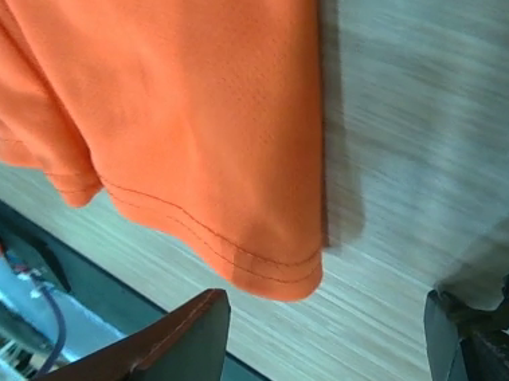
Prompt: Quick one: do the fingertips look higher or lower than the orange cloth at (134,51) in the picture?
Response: Lower.

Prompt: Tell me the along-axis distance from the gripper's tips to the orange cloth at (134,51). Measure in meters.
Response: 0.036 metres.

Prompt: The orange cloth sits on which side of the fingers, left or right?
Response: Left.

